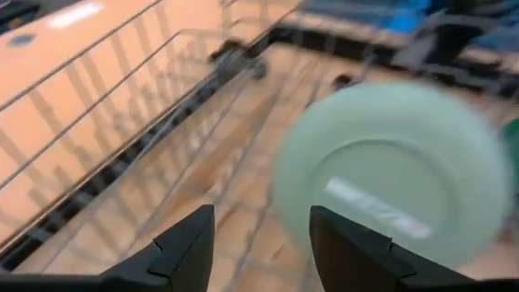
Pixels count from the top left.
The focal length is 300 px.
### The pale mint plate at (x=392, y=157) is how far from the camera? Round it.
roughly 23 cm

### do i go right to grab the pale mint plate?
yes

